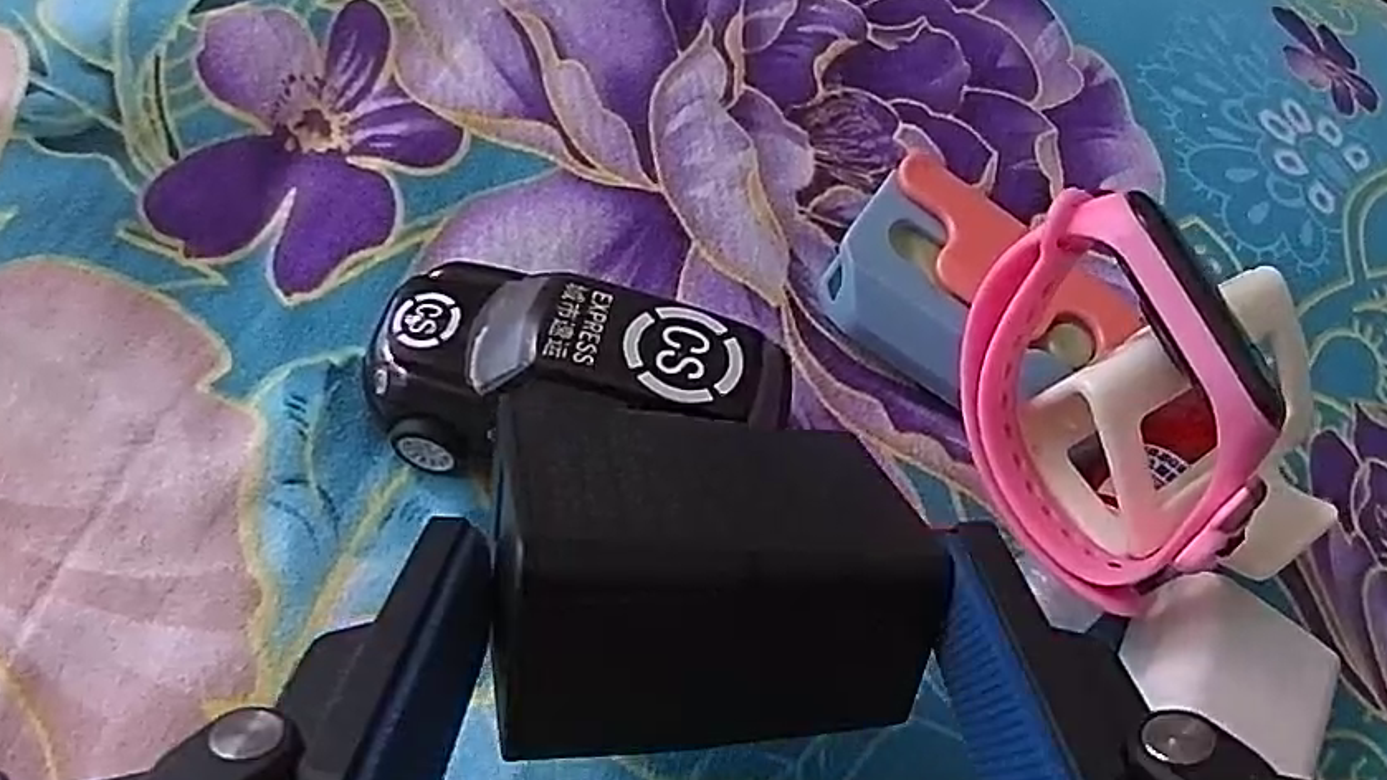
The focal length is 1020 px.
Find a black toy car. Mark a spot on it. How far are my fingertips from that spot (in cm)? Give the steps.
Where the fingertips would meet: pixel (698, 537), depth ≈ 13.1 cm
Black toy car: pixel (455, 334), depth ≈ 16.3 cm
Forward = object depth − fingertip depth = 16.3 − 13.1 = 3.2 cm
Right of the fingertips ≈ -4.0 cm
Down from the fingertips ≈ -2.5 cm
Straight-line distance = √(forward² + right² + down²) = √(3.2² + (-4.0)² + (-2.5)²) = 5.7 cm
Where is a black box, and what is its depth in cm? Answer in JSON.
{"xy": [695, 580], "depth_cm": 10.2}
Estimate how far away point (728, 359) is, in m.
0.162
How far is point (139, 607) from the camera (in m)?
0.139
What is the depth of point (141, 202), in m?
0.181
